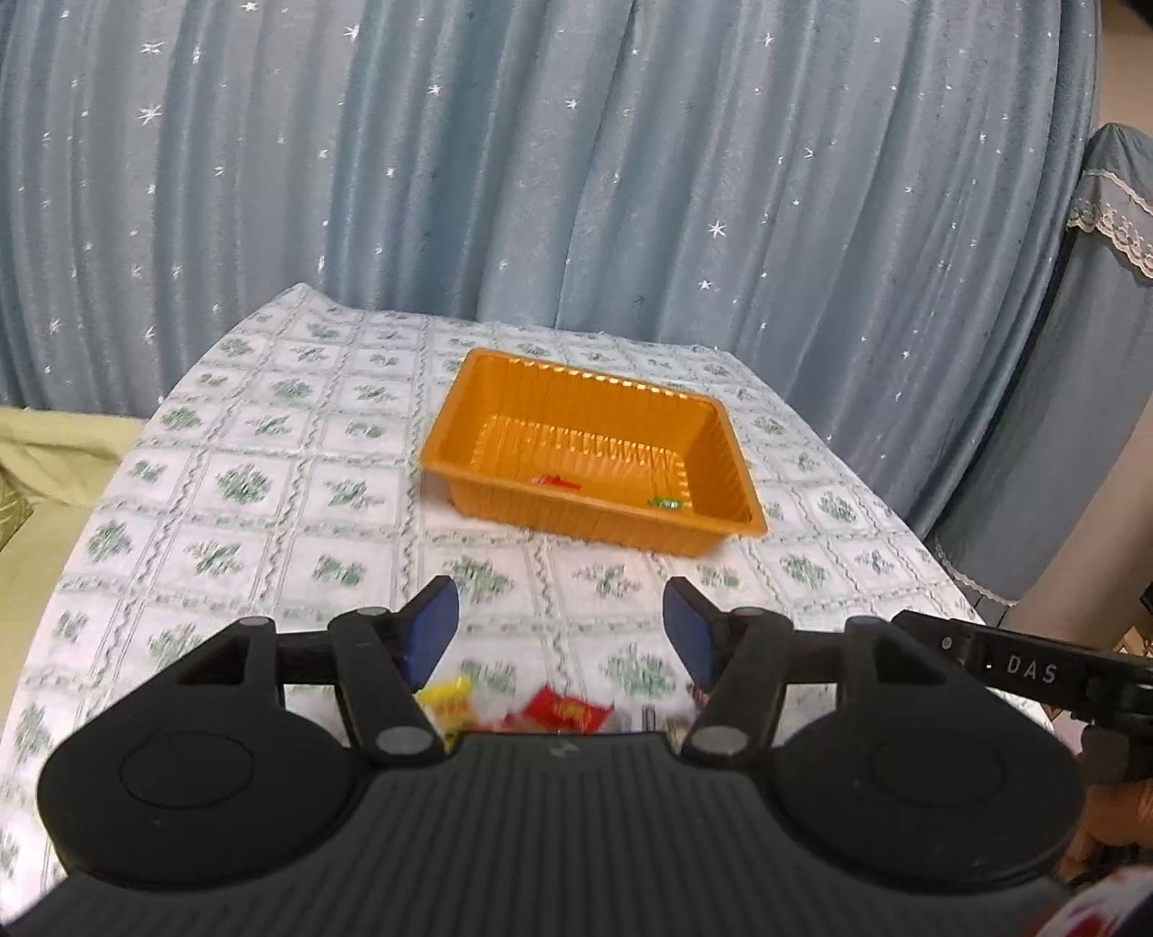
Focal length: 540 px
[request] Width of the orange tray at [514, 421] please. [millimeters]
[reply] Approx. 274 mm.
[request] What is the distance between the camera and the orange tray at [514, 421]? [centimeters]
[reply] Approx. 57.0 cm.
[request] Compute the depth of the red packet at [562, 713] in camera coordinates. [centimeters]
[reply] Approx. 28.5 cm.
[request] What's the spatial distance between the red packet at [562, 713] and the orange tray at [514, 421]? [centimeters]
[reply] Approx. 34.3 cm.
